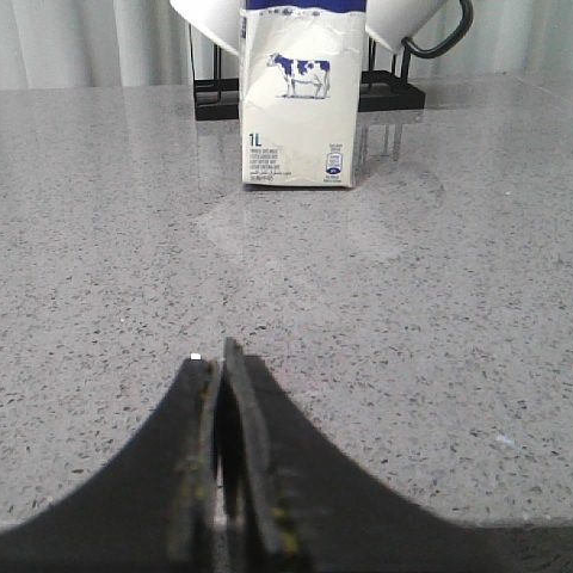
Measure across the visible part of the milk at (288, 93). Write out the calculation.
Real span ≈ 7.1 cm
Endpoints: (241, 93), (358, 93)
Apparent span = 358 - 241 = 117 px
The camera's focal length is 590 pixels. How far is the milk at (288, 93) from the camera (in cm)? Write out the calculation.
Distance from the camera = focal length * real span / apparent span = 590 * 7.1 / 117 = 35.8 cm
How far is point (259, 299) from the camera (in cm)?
27.5
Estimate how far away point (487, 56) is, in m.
0.731
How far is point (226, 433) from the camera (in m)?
0.105
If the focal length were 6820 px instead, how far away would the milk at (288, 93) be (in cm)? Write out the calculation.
Distance from the camera = focal length * real span / apparent span = 6820 * 7.1 / 117 = 413.9 cm
